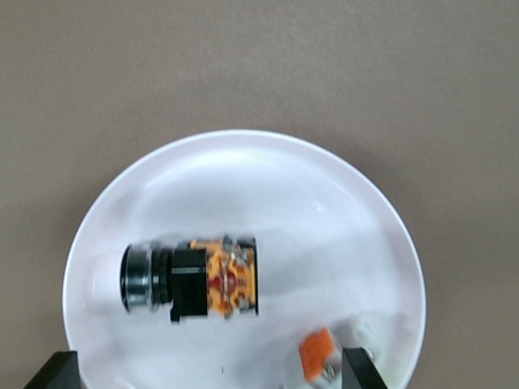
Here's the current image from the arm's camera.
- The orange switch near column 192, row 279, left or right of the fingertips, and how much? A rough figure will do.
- Left 1 centimetre.
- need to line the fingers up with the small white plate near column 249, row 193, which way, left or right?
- Right.
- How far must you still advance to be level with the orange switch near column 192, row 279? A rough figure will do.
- 5 centimetres.
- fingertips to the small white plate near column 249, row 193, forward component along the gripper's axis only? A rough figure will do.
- 7 centimetres.
